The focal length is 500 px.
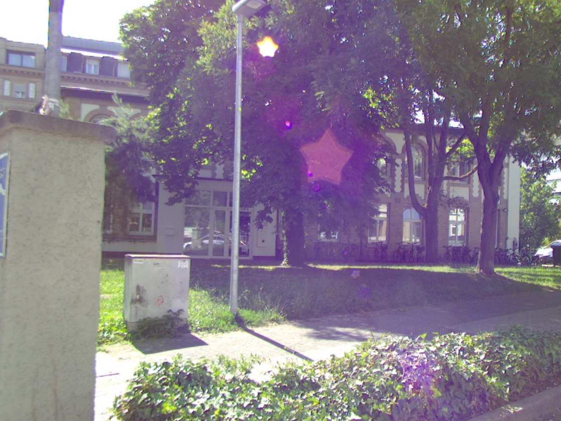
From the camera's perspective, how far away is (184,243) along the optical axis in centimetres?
2614

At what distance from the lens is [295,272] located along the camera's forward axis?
16045 millimetres

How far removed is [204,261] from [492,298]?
12927 mm

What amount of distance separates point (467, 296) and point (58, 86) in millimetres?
9745

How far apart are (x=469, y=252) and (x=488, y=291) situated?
619 inches

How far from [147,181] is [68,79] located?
19962mm

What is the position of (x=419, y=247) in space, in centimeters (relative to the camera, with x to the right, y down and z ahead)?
(742, 190, 2608)

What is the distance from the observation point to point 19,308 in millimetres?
7597

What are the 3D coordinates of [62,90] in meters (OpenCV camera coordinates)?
(-1.23, -0.66, 3.02)

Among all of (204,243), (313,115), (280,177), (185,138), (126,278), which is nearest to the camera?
(126,278)

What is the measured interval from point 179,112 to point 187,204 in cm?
640

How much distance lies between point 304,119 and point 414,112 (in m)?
4.01

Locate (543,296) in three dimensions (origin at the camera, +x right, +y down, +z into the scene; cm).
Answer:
(615, 192, 1113)

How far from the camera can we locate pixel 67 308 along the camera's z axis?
7.68 meters

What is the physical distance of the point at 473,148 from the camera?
13.0 m

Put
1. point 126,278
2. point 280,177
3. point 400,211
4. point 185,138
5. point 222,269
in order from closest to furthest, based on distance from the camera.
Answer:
point 126,278 → point 280,177 → point 222,269 → point 185,138 → point 400,211

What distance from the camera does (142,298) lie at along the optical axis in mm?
6719

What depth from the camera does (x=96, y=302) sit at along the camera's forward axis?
8521 mm

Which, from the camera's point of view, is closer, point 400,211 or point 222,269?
point 222,269

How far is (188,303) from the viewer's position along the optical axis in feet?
26.8

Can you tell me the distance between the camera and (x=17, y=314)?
6930mm

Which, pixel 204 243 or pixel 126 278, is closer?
pixel 126 278

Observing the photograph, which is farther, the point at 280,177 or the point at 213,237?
the point at 213,237
